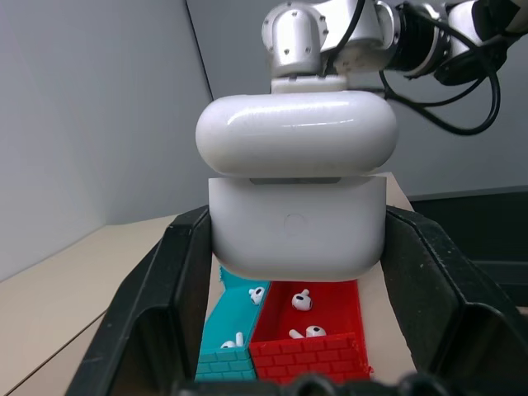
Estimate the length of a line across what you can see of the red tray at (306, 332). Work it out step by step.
Actual span: about 7.9 cm
Opposite edges: (253, 333), (362, 331)
Span in pixels = sqrt((362 - 253)^2 + (333 - 331)^2) = 109 px
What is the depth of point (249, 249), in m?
0.090
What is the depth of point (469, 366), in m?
0.061
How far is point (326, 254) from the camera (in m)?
0.087
